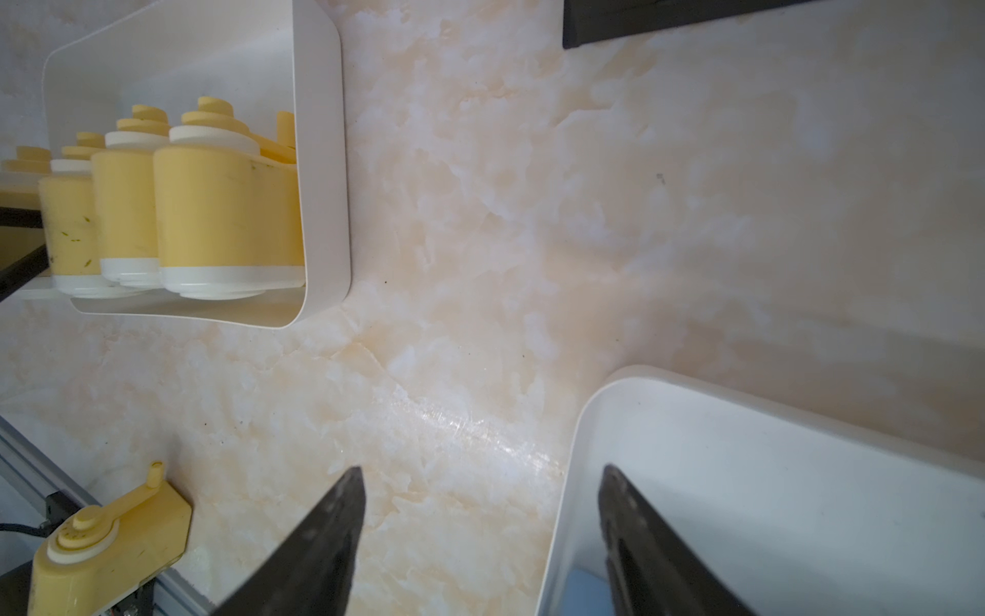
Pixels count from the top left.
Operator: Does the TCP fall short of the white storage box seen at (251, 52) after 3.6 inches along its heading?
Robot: yes
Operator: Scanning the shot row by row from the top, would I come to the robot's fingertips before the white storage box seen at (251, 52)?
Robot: No.
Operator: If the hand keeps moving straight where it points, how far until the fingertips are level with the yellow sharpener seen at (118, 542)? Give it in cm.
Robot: It's 9.2 centimeters.
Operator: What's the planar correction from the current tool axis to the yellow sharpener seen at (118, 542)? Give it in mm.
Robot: To center the yellow sharpener seen at (118, 542) on the tool axis, the gripper moves 278 millimeters left and 185 millimeters down.
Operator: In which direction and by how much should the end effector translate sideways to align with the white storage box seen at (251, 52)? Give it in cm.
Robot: For the white storage box seen at (251, 52): 16.5 centimeters left.
